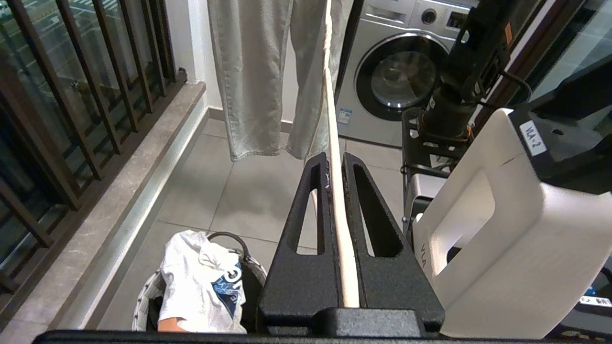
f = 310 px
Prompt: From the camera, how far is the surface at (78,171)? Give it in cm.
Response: It's roughly 96.4 cm from the lens.

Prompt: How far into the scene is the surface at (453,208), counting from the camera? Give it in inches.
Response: It's 15.1 in away.

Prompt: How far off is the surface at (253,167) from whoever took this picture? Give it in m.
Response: 1.620 m or so.

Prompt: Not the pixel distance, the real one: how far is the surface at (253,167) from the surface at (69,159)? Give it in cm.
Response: Estimated: 82.5 cm.

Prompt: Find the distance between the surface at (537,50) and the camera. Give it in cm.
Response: Close to 133.3 cm.

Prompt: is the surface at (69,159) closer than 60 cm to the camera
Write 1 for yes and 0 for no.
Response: 0

